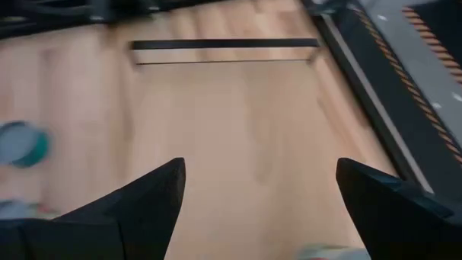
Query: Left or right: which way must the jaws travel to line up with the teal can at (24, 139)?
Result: Confirmed: left.
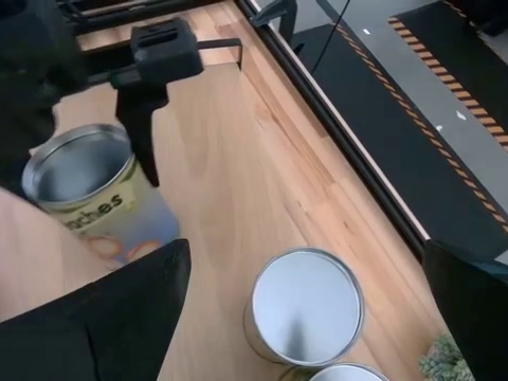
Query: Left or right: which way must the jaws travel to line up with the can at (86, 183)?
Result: Confirmed: left.
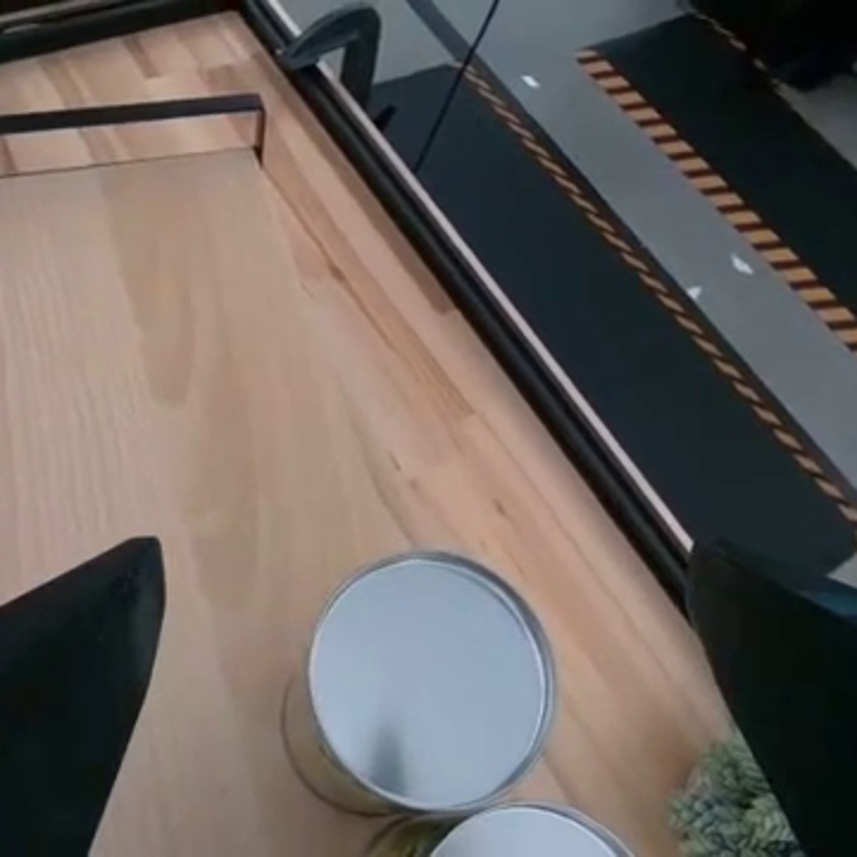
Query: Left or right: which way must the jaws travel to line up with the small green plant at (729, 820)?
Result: Confirmed: right.
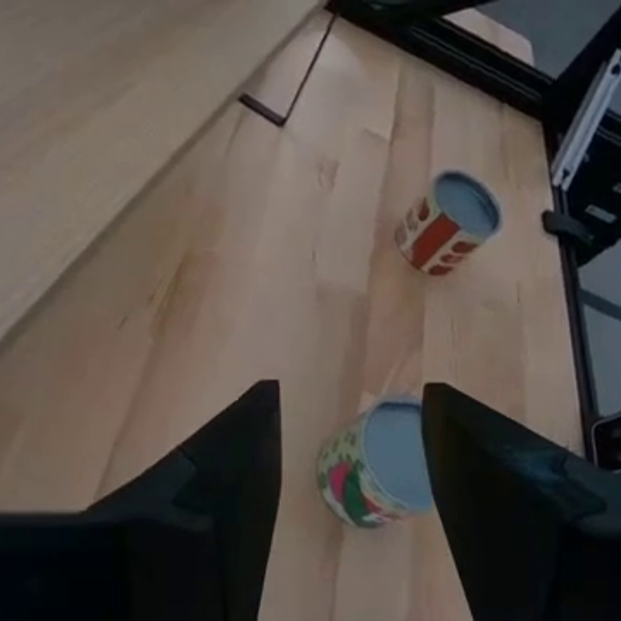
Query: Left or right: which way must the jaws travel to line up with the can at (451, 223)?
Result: Confirmed: right.
